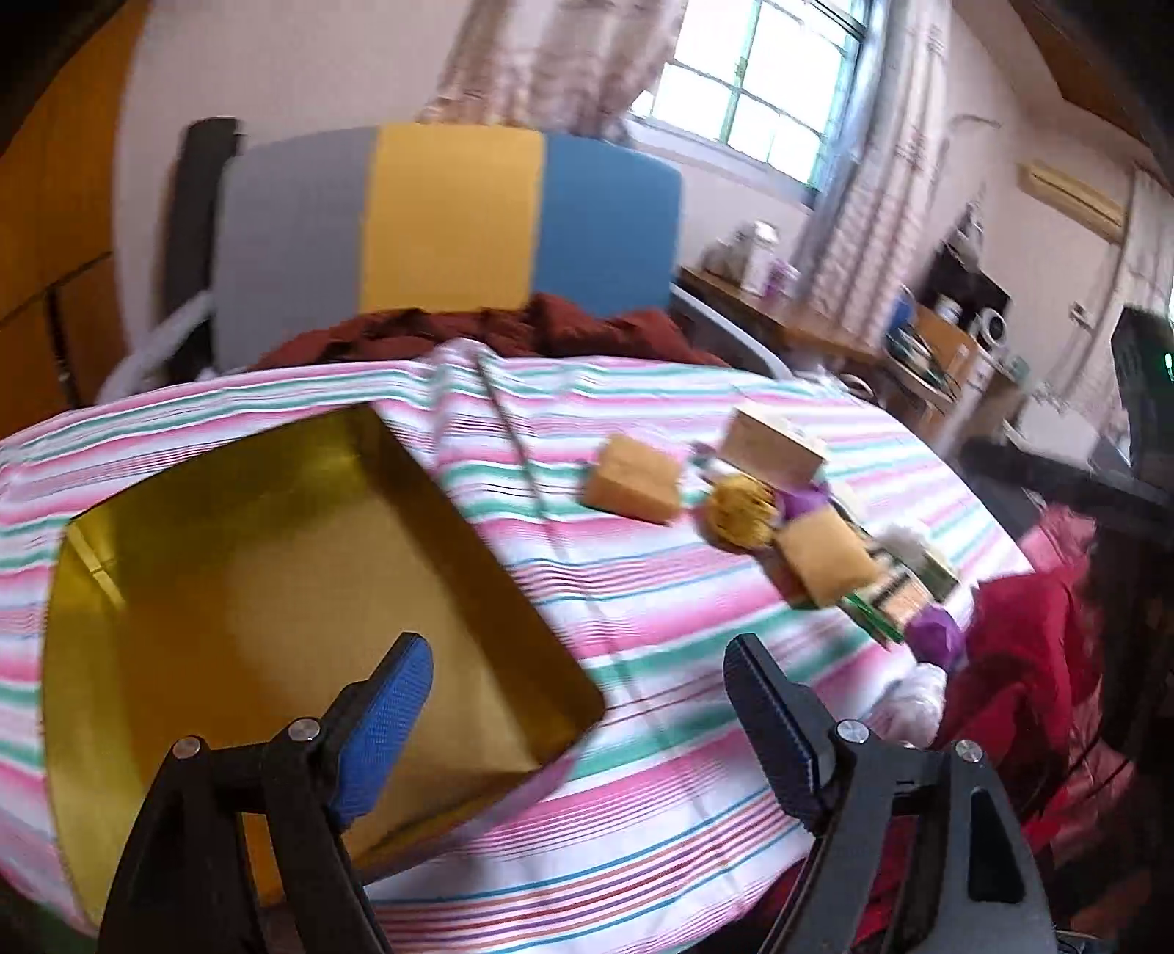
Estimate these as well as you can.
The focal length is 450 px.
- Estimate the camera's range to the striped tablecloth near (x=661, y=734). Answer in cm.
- about 20.7cm
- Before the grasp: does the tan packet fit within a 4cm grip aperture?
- no
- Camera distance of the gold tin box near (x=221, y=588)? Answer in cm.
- about 21.7cm
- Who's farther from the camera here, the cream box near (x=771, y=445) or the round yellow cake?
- the cream box
